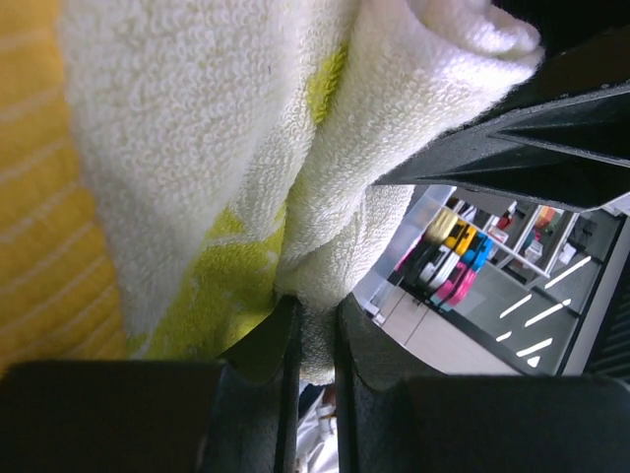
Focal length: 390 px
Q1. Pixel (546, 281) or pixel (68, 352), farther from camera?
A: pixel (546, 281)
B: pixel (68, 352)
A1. A: pixel (546, 281)

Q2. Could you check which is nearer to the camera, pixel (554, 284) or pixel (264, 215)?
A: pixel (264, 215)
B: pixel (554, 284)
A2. A: pixel (264, 215)

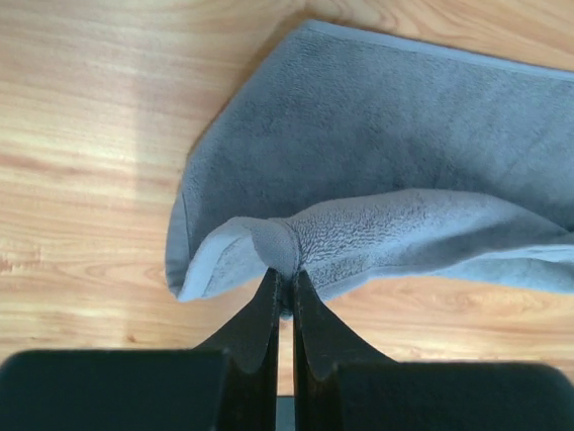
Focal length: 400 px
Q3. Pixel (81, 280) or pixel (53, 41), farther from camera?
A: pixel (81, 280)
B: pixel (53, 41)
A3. A: pixel (81, 280)

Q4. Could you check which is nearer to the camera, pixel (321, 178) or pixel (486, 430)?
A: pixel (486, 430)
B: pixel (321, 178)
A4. A: pixel (486, 430)

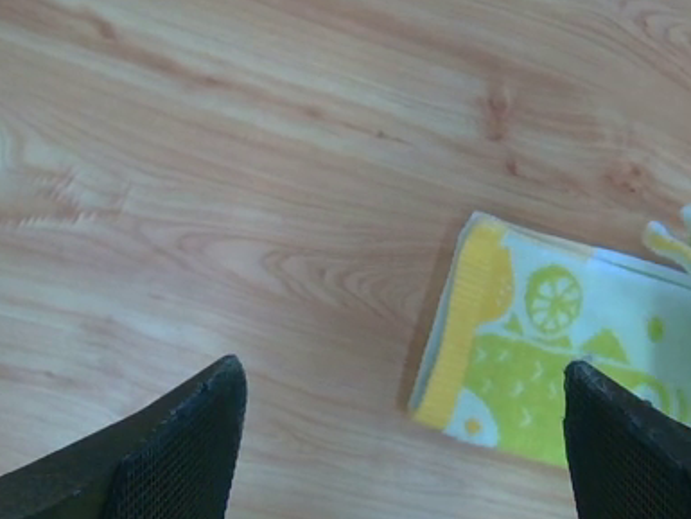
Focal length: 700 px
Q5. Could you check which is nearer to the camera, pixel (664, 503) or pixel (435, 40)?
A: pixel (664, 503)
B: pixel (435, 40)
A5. A: pixel (664, 503)

